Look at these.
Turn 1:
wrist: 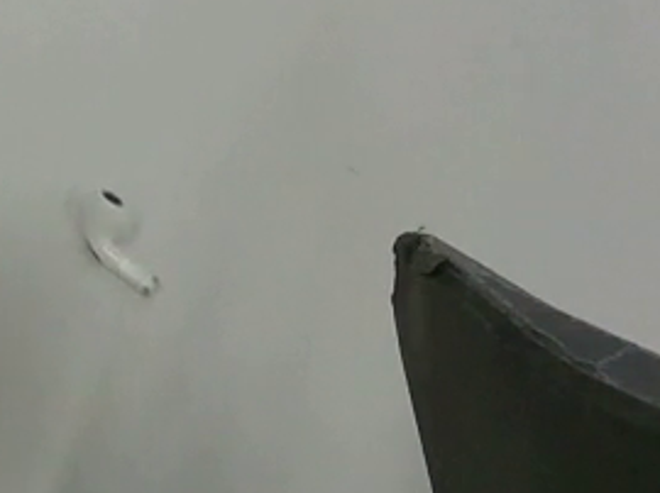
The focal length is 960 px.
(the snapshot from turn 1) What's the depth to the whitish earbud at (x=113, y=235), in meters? 0.27 meters.
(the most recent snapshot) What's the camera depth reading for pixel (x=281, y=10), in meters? 0.35 meters.
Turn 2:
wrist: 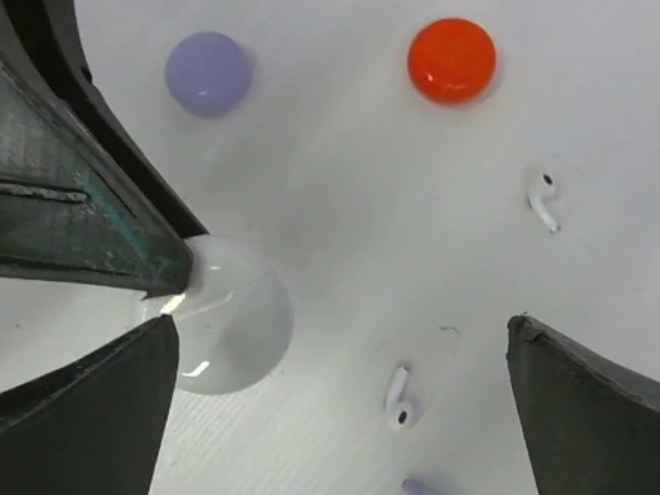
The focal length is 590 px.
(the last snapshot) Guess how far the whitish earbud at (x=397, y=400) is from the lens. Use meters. 0.30 meters.
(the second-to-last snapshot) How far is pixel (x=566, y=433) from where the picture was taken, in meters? 0.10 meters.
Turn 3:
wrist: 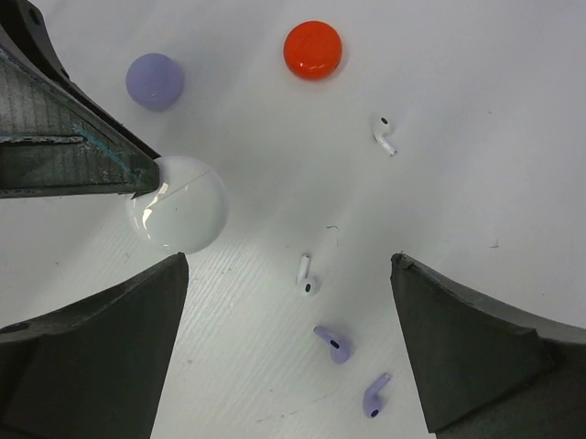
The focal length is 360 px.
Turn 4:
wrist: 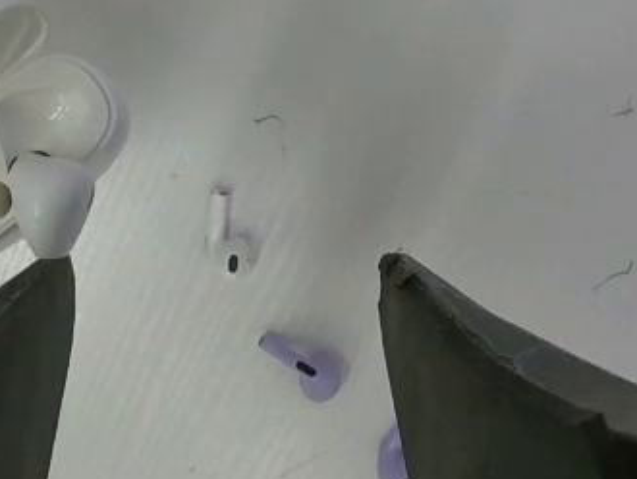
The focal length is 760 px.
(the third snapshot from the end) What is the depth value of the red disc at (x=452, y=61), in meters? 0.32 meters.
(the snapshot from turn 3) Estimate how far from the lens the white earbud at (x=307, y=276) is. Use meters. 0.29 meters.
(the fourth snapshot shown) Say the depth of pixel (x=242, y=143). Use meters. 0.27 meters.
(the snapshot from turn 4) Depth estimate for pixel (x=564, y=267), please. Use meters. 0.28 meters.
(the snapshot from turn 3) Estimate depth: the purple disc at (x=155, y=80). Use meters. 0.31 meters.
